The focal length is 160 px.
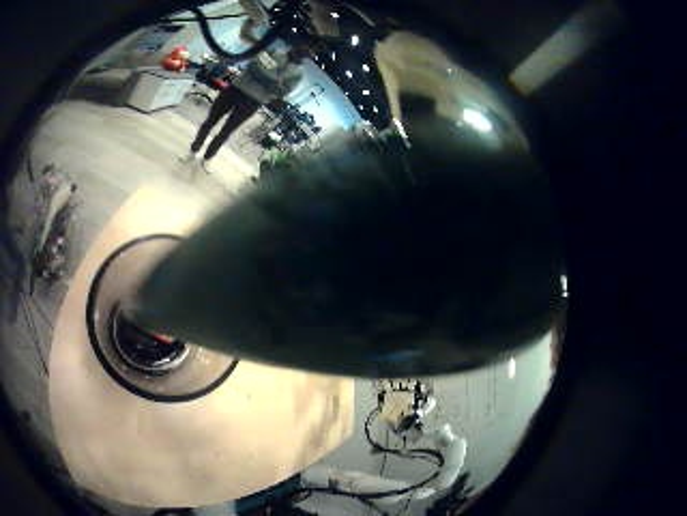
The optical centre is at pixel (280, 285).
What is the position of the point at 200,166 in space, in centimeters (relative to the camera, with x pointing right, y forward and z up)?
(-83.4, 132.9, 125.8)

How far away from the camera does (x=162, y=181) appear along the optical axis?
0.980 meters

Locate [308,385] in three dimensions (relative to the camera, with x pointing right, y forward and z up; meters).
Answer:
(0.103, 0.531, -0.370)

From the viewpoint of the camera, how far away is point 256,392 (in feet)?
1.231

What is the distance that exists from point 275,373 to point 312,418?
0.280 metres

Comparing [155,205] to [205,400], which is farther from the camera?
[155,205]

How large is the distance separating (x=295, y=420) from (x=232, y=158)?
105.82 inches

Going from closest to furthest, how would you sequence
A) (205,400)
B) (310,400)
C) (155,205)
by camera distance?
(205,400) → (155,205) → (310,400)

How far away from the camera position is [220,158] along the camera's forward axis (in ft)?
5.257

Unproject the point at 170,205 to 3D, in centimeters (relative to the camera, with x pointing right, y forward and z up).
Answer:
(-28.7, 34.2, 21.2)

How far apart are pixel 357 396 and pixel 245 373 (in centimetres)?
124.6

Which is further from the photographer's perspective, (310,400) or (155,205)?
(310,400)

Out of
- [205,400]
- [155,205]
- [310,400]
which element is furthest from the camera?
[310,400]

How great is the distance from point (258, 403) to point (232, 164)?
243.2 centimetres

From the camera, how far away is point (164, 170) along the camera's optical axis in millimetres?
999

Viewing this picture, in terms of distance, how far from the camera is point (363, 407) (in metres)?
1.010

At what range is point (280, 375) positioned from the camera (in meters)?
0.455

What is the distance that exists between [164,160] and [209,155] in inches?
20.38

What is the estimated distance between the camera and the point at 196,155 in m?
1.309

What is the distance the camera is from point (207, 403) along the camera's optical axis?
0.278m

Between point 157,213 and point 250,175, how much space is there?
2.174 m

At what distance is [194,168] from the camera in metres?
1.263

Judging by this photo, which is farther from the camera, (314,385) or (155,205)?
(314,385)
